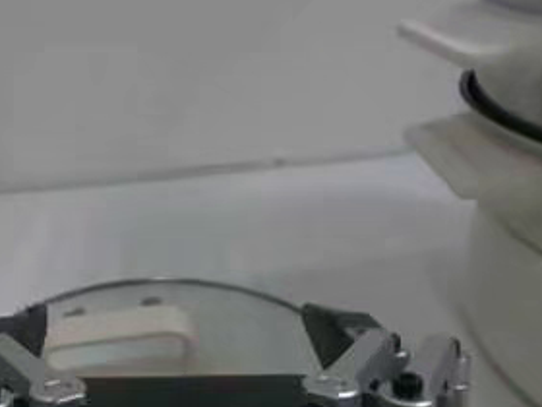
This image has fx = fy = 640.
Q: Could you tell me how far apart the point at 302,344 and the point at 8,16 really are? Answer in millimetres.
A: 407 millimetres
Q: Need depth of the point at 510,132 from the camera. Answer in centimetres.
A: 31.3 centimetres
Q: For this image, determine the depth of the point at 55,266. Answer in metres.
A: 0.500 metres
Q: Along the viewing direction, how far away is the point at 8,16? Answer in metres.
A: 0.564 metres
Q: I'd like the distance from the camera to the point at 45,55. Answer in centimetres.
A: 58.6 centimetres
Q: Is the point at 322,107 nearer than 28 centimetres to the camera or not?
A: No
